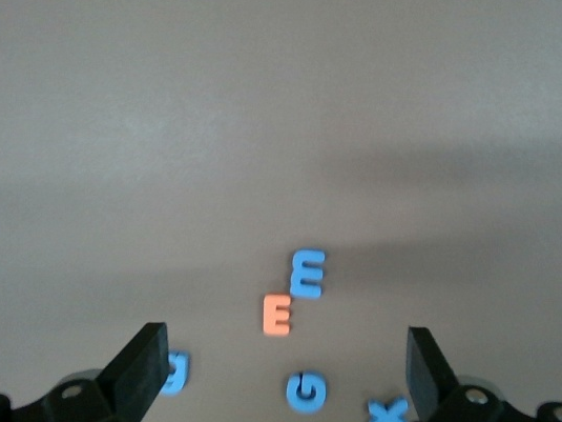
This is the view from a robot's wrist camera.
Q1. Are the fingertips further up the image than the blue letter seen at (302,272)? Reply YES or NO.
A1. NO

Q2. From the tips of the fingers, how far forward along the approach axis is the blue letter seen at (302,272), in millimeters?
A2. 153 mm

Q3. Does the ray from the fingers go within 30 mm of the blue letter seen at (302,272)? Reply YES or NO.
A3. YES

